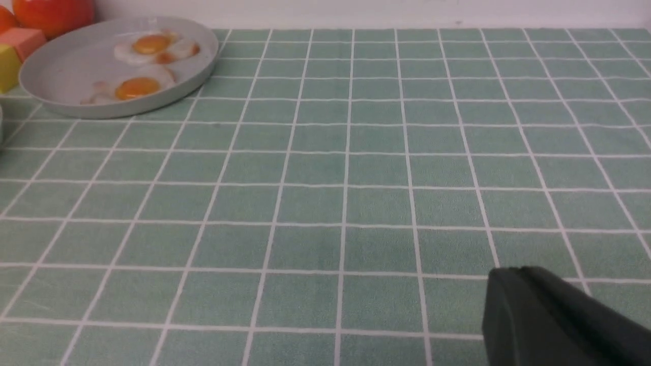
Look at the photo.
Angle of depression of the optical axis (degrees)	42
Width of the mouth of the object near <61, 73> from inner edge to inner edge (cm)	17.3
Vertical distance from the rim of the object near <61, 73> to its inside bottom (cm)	1.6
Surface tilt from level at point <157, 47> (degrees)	7
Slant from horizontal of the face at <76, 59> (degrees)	6
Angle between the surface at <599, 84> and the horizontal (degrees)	0
